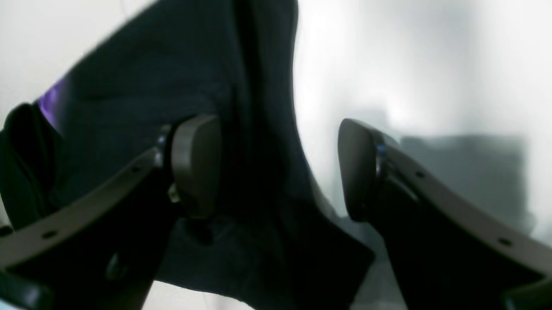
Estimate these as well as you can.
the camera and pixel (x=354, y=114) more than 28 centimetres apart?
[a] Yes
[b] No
[b] No
